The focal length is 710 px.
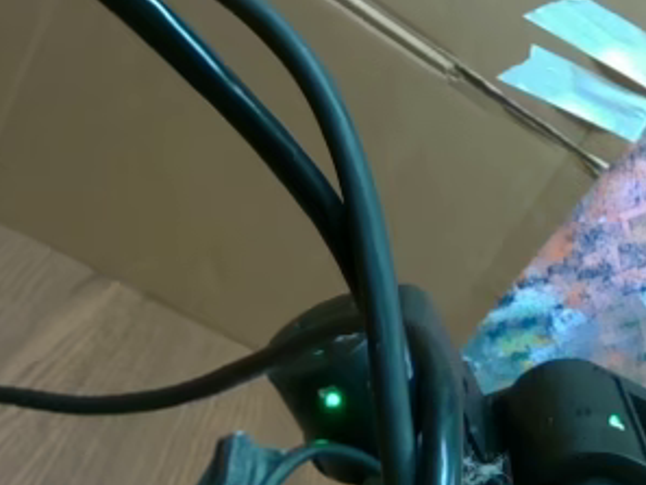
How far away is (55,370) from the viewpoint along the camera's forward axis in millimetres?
739

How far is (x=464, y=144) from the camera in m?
0.794

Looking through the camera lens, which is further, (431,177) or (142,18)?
(431,177)

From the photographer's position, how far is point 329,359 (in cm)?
26.3

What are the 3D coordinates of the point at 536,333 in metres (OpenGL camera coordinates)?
(0.282, -0.121, -0.903)

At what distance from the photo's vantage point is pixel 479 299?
87.1cm

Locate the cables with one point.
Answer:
(357,244)

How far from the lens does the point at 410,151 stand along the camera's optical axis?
31.68 inches

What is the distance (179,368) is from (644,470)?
0.649 meters

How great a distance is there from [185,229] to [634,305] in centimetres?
57.0

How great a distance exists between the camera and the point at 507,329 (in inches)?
35.64

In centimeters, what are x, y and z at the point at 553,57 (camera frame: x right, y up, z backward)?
(25.0, 20.1, -74.4)

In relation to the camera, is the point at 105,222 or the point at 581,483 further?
the point at 105,222

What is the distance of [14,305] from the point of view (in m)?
0.787

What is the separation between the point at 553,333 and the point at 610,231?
6.22 inches

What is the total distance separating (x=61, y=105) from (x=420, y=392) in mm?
806

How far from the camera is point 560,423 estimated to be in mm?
267

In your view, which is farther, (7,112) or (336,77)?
(7,112)
